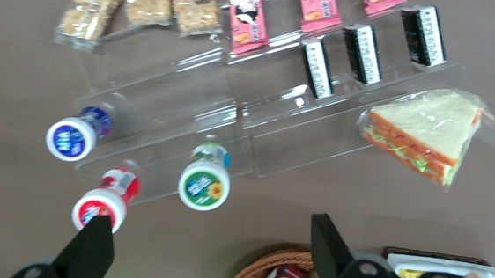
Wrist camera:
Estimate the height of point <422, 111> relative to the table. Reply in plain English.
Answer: It's 192mm up.
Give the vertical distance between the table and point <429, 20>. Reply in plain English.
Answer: It's 145mm up.
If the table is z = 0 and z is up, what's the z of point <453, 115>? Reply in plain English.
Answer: It's 206mm up.
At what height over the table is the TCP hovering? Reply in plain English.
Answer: The drop is 436mm.
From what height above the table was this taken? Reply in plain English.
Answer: The camera is at 575mm.
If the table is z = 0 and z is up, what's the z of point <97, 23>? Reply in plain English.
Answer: Its height is 40mm.
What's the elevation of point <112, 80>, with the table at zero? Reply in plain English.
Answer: Its height is 0mm.
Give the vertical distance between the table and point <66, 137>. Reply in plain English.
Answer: Its height is 171mm.
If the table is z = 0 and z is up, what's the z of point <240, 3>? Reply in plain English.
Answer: It's 66mm up.
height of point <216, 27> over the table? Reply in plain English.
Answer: It's 54mm up.
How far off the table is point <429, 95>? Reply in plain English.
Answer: Its height is 174mm.
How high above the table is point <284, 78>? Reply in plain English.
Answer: It's 0mm up.
